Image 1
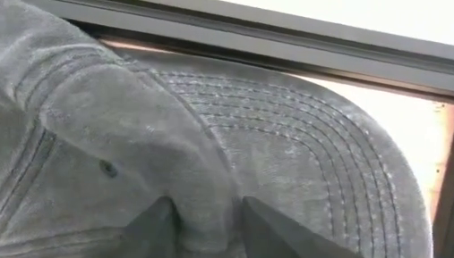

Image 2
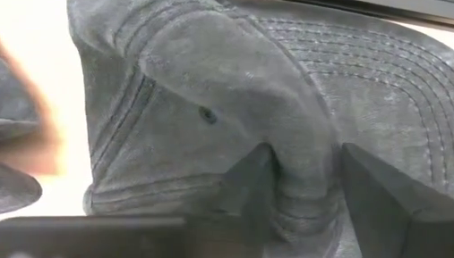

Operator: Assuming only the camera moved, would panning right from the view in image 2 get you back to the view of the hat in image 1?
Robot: yes
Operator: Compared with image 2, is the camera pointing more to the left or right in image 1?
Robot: right
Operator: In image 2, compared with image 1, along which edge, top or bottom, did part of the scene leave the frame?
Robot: top
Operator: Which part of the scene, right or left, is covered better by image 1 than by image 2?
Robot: right
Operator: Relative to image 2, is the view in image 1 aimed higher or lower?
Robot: higher
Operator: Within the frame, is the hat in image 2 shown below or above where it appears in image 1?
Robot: above
